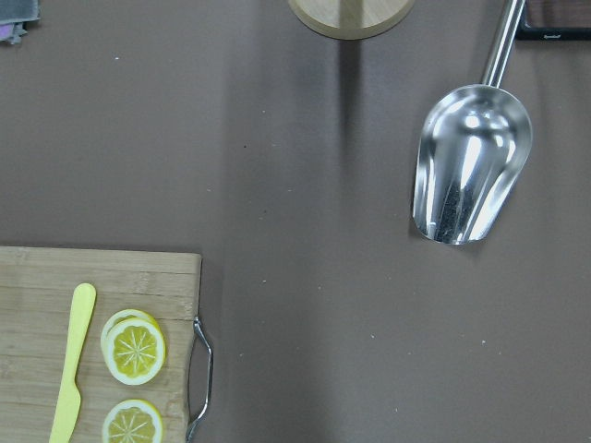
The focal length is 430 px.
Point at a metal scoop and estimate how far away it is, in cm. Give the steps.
Location: (475, 147)
Edge pixels: (439, 100), (530, 146)
Apparent span = sqrt((530 - 439)**2 + (146 - 100)**2) = 102 px
Actual span ~ 9.2 cm
Depth = focal length * actual span / apparent span = 430 * 9.2 / 102 = 38.8 cm
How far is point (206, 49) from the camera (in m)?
0.475
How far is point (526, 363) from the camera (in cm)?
39.5
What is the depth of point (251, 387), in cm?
41.4
